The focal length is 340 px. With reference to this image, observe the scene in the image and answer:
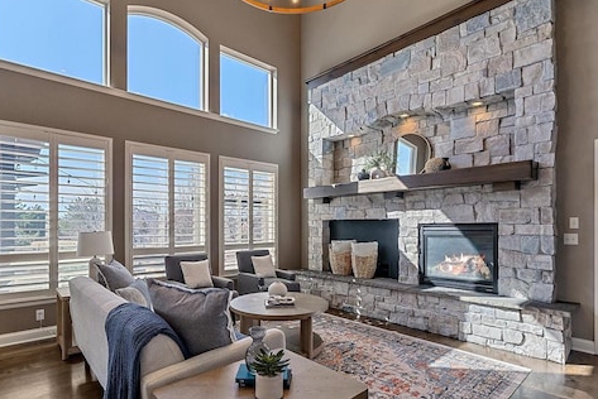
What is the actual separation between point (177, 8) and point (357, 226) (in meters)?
4.44

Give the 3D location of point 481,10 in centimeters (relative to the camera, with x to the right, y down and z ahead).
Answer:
(220, -226, 440)

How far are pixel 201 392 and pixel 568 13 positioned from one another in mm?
5152

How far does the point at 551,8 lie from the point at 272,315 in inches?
171

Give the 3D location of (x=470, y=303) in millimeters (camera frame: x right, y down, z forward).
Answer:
(1948, 1196, 3859)

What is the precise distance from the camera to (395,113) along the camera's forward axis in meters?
5.20

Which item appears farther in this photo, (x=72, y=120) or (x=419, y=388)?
(x=72, y=120)

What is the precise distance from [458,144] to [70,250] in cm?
517

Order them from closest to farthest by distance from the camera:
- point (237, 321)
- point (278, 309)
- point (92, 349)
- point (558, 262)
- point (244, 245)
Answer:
point (92, 349), point (278, 309), point (558, 262), point (237, 321), point (244, 245)

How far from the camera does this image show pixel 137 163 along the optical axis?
4.78 m

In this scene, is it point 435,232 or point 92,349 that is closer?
point 92,349

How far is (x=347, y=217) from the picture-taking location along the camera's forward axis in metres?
5.83

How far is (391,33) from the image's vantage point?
561 centimetres

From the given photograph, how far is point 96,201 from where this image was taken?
4.38 metres

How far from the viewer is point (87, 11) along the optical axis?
466cm

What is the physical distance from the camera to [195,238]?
5304 mm

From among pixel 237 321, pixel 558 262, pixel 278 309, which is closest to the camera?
pixel 278 309

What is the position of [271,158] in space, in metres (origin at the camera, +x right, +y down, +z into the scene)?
(-0.52, -0.74, 6.48)

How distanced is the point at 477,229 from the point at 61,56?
566 centimetres

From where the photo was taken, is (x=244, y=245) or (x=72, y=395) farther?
(x=244, y=245)

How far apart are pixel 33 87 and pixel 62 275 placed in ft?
7.35

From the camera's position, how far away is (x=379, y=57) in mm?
5453

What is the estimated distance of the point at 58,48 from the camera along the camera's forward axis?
4366 mm
